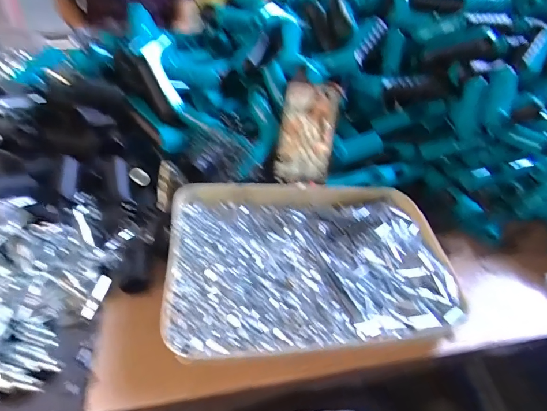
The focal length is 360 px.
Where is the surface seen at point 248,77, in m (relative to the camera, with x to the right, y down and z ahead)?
(-0.041, -0.209, 0.593)

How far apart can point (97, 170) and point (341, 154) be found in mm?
354

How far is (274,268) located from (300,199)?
0.416ft

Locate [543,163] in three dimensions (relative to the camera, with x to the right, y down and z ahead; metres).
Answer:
(0.410, -0.064, 0.550)

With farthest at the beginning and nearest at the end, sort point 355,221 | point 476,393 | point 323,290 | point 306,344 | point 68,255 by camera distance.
point 476,393
point 355,221
point 68,255
point 323,290
point 306,344

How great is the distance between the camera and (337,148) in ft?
1.78

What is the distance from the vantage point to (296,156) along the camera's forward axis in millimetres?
531

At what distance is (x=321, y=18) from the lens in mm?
663

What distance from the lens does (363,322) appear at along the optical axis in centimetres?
37.5

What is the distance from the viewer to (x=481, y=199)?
1.772 feet

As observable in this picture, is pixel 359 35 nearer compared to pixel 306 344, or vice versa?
pixel 306 344

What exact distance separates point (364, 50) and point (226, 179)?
0.32m

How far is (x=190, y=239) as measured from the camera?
0.43m

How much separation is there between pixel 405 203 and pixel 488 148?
18.6 cm

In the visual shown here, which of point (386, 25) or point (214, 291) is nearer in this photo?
point (214, 291)

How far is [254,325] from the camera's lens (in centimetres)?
35.6

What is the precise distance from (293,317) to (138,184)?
11.58 inches

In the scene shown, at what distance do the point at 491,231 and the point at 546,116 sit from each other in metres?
0.20

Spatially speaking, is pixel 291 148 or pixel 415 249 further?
pixel 291 148

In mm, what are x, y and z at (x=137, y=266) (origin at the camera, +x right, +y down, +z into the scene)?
(-166, 74, 444)

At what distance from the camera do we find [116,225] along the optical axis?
1.661 feet

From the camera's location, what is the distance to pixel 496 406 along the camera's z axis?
23.62 inches

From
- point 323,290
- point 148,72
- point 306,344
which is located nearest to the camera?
point 306,344
